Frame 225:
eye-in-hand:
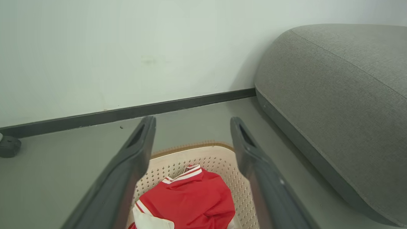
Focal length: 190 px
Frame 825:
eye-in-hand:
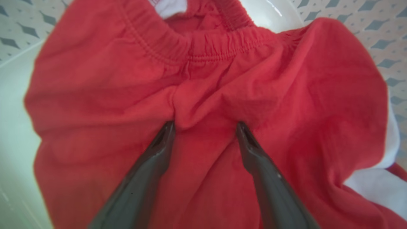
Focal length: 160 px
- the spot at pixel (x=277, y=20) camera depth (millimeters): 129
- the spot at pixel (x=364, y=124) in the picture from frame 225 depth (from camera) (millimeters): 400
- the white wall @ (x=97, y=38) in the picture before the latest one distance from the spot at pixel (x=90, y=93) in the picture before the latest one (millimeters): 167
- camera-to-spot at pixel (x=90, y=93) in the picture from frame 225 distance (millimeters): 515
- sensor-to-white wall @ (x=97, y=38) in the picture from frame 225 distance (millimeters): 430
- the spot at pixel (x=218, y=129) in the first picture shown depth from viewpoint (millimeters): 659
